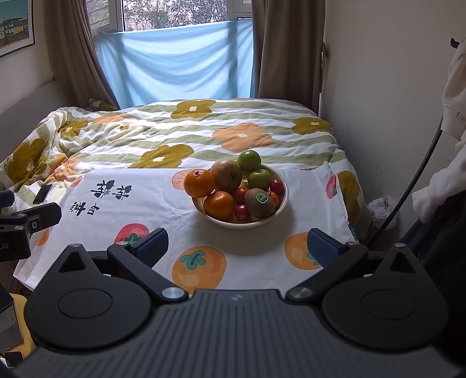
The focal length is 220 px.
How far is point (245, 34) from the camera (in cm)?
139.8
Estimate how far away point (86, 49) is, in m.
1.202
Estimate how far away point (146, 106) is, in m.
1.374
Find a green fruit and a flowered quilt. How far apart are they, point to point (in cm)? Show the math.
Green fruit: at (250, 162), depth ≈ 47.5 cm
Flowered quilt: at (165, 134), depth ≈ 111.6 cm
Offset across the image ≈ 45.4 cm
Depth offset = 111.6 − 47.5 = 64.1 cm
Total distance = √(offset across the image² + depth offset²) = √(45.4² + 64.1²) = 78.5 cm
